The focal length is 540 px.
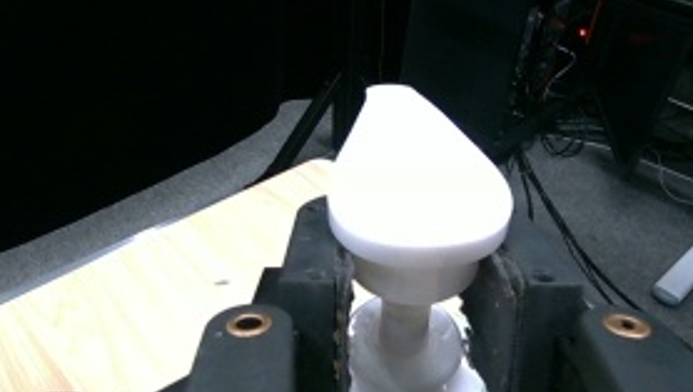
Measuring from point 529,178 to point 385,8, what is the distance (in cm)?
69.5

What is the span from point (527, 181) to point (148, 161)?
1.13 m

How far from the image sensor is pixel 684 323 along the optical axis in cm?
130.4

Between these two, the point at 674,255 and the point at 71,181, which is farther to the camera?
the point at 674,255

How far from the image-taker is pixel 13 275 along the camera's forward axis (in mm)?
1225

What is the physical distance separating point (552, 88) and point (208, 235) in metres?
1.72

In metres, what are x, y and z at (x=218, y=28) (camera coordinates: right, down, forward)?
(-0.322, -0.421, 1.383)

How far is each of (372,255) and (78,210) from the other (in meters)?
1.38

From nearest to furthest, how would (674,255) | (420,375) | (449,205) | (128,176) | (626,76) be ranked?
(449,205) → (420,375) → (128,176) → (674,255) → (626,76)

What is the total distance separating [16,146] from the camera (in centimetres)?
113.8

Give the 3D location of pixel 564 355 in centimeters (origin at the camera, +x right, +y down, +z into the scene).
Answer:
(3.1, 2.2, 7.4)

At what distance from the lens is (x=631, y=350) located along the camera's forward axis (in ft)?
0.21

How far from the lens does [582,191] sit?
1707mm

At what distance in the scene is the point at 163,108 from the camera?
4.474 feet

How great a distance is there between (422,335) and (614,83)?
1.93 metres

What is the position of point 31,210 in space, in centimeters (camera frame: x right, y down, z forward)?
(-70.2, 3.4, 122.2)

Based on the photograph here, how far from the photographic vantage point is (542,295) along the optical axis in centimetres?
7.5

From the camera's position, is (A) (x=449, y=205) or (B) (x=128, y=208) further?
(B) (x=128, y=208)

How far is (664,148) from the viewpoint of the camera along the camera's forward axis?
190.0 cm

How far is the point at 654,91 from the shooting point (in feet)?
4.72

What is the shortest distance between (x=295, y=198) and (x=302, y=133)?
0.96 metres

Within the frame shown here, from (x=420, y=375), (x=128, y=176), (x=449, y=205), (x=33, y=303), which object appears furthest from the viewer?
(x=128, y=176)

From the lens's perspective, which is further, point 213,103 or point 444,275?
point 213,103
